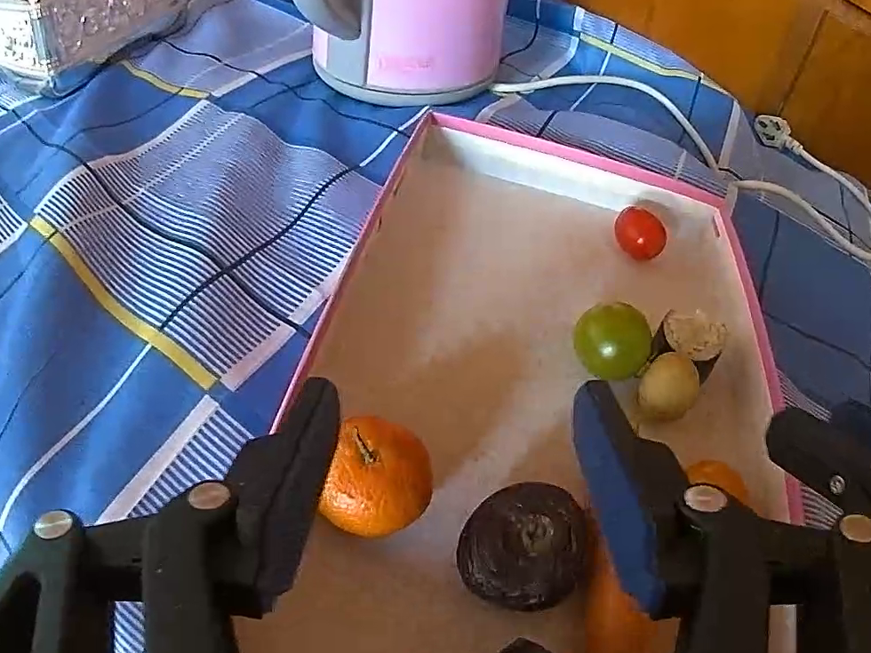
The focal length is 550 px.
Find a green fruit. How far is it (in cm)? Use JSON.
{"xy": [609, 334], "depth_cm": 21.2}
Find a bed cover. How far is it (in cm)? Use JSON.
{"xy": [70, 298], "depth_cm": 20.0}
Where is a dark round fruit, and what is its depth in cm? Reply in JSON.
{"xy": [520, 554], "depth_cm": 14.4}
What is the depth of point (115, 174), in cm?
27.1
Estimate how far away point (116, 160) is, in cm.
28.1
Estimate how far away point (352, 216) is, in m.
0.28
